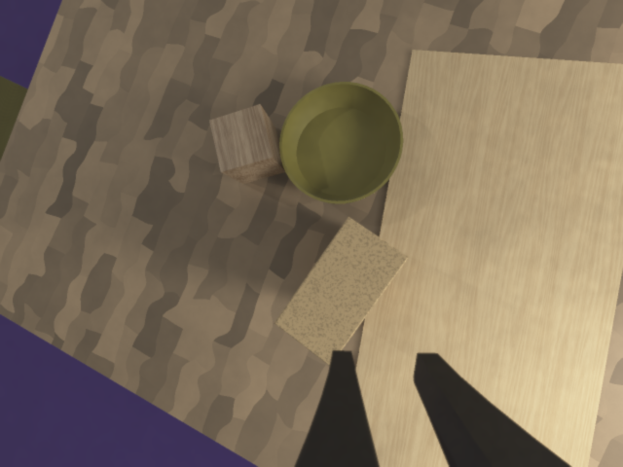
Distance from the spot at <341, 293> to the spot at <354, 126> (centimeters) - 20 cm
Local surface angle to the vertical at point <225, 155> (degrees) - 90 deg
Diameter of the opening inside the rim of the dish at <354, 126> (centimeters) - 12 cm
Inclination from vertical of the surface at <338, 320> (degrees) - 90 deg
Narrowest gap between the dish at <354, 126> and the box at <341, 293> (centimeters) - 2 cm
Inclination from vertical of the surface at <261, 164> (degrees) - 2 deg
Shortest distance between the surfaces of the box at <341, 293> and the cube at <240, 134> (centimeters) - 10 cm
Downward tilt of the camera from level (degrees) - 82 deg
